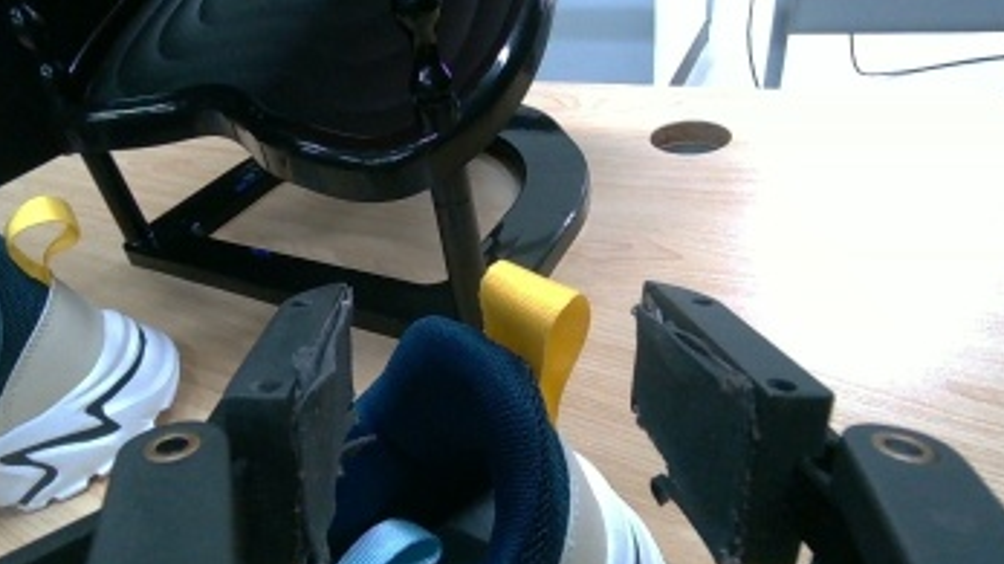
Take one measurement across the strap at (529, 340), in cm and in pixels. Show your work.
Physical size ≈ 2.2 cm
Opposite edges: (485, 325), (577, 358)
Apparent size = √((577 − 485)² + (358 − 325)²) = 98 px
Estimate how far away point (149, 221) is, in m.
0.45
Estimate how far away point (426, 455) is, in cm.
15.5
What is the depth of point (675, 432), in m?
0.09
